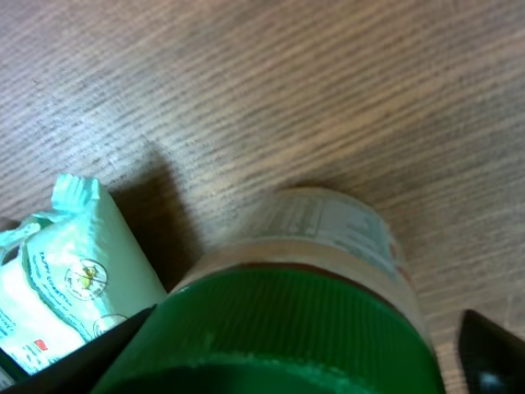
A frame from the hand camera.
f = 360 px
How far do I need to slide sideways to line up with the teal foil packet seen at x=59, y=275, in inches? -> About 3.1 in to the left.
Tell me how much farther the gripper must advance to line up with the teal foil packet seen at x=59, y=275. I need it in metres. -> Something like 0.017 m.
